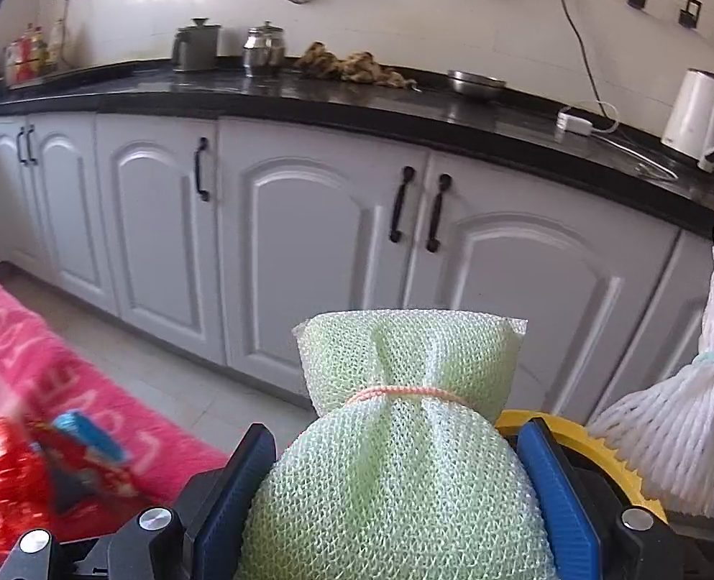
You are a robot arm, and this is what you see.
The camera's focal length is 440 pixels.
Depth estimate for pixel (204, 62), please. Measure in cm. Format: JSON
=> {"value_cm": 119.0}
Depth estimate for pixel (620, 228), please. Measure in cm. Format: JSON
=> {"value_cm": 55.8}
Pixel (234, 11) or pixel (209, 494), farther from camera? Format: JSON
=> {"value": "pixel (234, 11)"}
Does pixel (246, 112) appear closer to the camera than pixel (56, 340) in this picture? Format: JSON
=> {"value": false}
what's the real distance pixel (56, 340) to pixel (620, 228)
Measure in cm. Format: JSON
=> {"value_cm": 72.8}
Give the depth of pixel (572, 319) relative to the camera. Measure in cm. Format: JSON
=> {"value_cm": 65.2}
